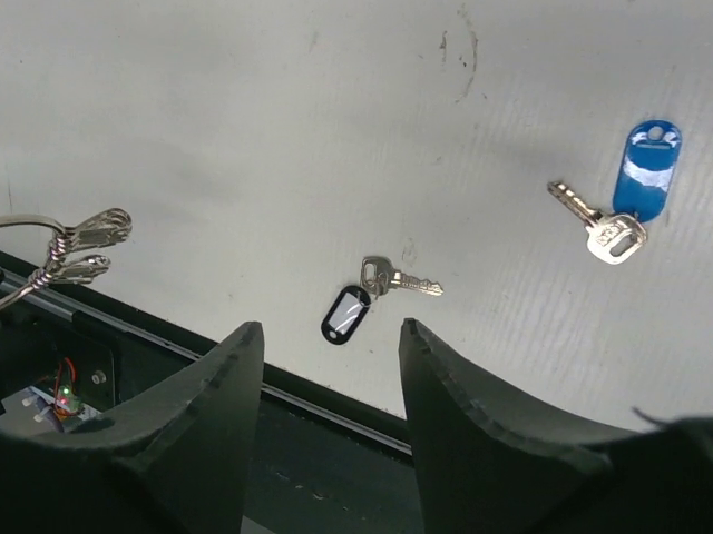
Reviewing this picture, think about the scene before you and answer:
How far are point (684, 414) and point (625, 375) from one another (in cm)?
3.4

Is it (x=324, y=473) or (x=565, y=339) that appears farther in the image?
(x=324, y=473)

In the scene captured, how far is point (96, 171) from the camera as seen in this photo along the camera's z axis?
1.258 ft

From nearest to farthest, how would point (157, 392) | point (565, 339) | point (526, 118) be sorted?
point (157, 392) < point (526, 118) < point (565, 339)

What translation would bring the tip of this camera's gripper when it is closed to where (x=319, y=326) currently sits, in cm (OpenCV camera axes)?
(-1.8, 2.3, 18.6)

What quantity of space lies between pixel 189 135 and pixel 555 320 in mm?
268

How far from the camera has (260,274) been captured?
0.343 meters

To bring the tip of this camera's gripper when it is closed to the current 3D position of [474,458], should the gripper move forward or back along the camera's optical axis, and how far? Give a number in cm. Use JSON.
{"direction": "back", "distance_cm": 7.7}

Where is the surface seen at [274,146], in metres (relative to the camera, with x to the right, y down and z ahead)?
(-0.054, -0.079, 0.311)

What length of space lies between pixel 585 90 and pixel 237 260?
24.1 centimetres

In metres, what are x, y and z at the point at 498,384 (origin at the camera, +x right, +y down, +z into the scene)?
(0.028, 0.023, 0.095)

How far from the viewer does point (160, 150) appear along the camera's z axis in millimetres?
350

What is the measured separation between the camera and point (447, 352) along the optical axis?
11.4cm

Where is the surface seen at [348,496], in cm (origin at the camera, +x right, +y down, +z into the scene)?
(-0.7, 17.8, 36.8)

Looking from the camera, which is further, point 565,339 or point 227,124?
point 227,124

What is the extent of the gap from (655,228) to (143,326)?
0.387m

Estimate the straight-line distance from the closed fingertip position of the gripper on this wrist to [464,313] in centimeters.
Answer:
15.9

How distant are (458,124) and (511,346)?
131 millimetres

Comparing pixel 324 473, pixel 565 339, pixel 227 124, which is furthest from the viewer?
pixel 324 473

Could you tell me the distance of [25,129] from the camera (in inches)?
15.94

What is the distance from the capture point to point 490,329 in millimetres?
287

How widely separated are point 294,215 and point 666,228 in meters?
0.209

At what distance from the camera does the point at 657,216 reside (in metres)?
0.238

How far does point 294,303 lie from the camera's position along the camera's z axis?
33.8 centimetres

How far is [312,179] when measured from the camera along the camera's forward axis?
1.008ft

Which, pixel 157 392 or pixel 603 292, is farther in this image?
pixel 603 292

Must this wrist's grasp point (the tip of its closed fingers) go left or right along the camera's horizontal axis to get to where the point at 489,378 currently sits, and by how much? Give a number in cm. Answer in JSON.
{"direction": "right", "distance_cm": 3.5}
